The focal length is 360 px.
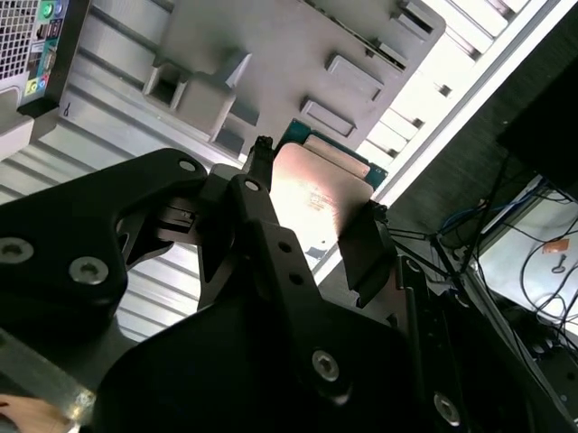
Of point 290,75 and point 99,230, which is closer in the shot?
point 99,230

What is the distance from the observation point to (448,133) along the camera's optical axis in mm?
378

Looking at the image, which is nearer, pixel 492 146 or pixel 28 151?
pixel 28 151

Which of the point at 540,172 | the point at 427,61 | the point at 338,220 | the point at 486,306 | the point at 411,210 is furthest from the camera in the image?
the point at 411,210

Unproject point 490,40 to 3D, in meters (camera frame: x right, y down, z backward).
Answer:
(0.189, -0.163, -0.330)

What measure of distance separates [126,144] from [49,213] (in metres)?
0.353

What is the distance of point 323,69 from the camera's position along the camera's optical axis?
339 mm

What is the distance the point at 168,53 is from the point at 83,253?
321mm

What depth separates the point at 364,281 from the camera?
13.2 cm

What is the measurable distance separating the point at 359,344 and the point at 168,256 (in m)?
0.430

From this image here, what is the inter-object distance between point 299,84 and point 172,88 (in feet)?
0.399

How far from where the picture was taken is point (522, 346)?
109.1cm

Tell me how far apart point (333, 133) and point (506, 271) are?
1348mm

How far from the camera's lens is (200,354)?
62 millimetres

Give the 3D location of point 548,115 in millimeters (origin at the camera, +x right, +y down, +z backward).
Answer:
(818, -313, -1109)

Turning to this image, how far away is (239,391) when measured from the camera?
0.060 m

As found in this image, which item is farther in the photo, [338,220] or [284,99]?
[284,99]

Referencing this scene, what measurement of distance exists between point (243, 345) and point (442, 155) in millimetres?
1373

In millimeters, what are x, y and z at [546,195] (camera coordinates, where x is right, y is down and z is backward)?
(871, -66, -1189)

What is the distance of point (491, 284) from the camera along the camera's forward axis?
1437 mm

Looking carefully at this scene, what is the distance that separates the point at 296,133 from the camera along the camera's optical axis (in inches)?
5.23

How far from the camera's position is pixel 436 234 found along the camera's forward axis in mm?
1324

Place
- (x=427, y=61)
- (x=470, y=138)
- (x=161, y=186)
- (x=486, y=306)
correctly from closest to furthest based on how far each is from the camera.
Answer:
(x=161, y=186)
(x=427, y=61)
(x=486, y=306)
(x=470, y=138)
